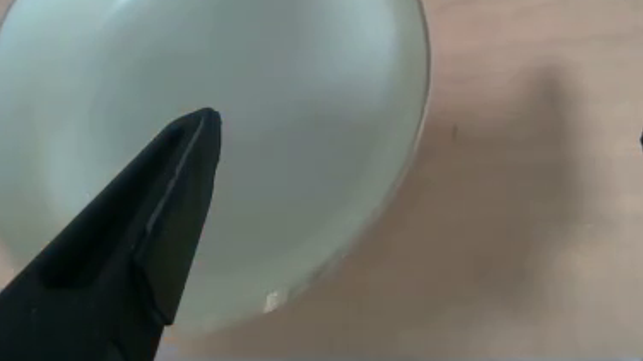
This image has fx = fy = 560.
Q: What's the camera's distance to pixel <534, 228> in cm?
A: Approx. 17.0 cm
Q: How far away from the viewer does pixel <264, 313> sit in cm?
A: Approx. 19.2 cm
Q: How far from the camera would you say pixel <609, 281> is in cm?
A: Approx. 15.8 cm
